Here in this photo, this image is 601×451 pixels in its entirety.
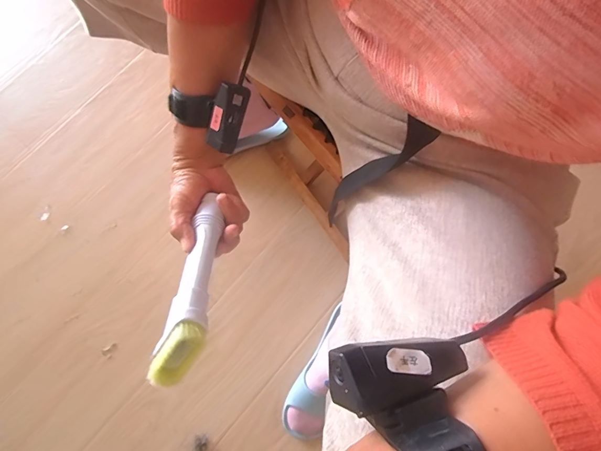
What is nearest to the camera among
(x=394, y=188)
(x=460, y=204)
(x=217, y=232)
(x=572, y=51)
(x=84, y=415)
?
(x=572, y=51)

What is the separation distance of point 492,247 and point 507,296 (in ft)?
0.135

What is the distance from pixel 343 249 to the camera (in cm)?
70.1

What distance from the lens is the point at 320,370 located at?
0.594 metres

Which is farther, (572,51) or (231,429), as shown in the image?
(231,429)

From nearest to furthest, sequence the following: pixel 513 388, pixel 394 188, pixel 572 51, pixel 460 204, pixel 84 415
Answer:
pixel 572 51
pixel 513 388
pixel 460 204
pixel 394 188
pixel 84 415

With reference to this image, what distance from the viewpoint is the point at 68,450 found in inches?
25.16

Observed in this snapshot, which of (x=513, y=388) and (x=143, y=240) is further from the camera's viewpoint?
(x=143, y=240)

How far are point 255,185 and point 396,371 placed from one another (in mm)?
608

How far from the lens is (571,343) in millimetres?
203

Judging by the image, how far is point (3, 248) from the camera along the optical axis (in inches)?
28.25

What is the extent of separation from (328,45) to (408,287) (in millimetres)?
222

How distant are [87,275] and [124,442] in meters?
0.308

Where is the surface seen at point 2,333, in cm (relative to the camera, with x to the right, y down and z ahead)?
(-54.1, 19.6, 67.3)

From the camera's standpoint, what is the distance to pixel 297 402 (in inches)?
24.39

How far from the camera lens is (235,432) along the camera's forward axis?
0.650 metres

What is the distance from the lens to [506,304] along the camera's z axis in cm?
25.4

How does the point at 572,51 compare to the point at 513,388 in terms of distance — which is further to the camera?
the point at 513,388

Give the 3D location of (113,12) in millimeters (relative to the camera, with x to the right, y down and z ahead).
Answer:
(-245, -278, 483)

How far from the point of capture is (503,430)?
167 millimetres

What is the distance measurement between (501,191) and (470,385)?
0.595 feet

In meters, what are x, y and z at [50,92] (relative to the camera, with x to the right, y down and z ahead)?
(-0.539, -0.288, 0.798)

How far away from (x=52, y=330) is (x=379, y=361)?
711mm
